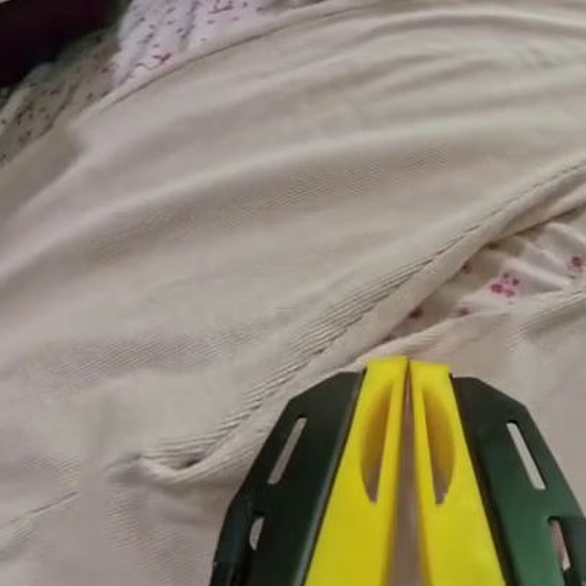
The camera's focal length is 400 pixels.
**Question:** Give the 3D distance separating the point at (533, 503) and the point at (386, 42). [centimeters]
**Answer:** approximately 27.0 cm

**Question:** How far is the point at (108, 92) from me, looking through this camera (centimeters)?
**Answer:** approximately 26.9 cm

**Question:** Which is closer to the camera if you compare the point at (386, 42) and the point at (533, 503)?
**Answer:** the point at (533, 503)

**Question:** For my depth test, please say which of the point at (252, 387) and the point at (374, 254) is the farther object.
**Answer:** the point at (374, 254)

